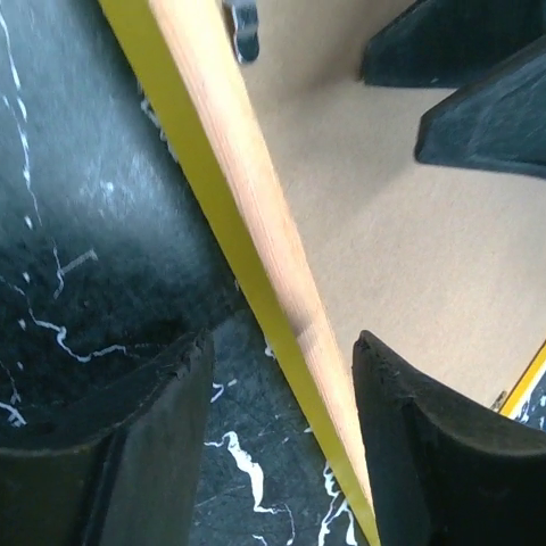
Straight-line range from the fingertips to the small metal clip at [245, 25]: three inches.
